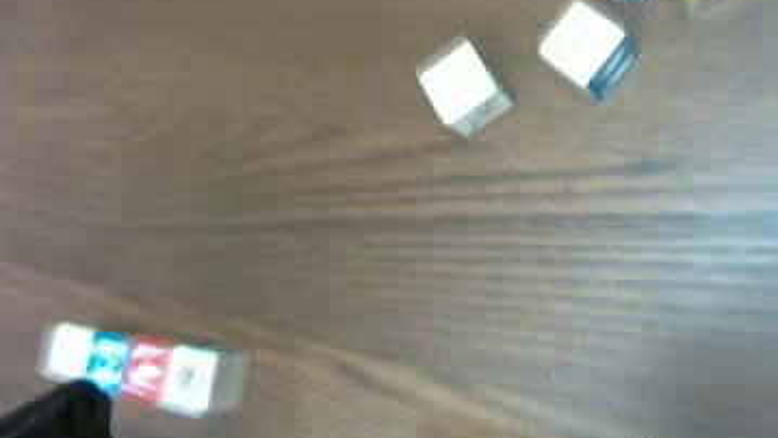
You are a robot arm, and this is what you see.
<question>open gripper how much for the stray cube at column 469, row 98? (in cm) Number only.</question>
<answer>3.3</answer>
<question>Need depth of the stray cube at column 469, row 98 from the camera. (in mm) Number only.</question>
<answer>343</answer>
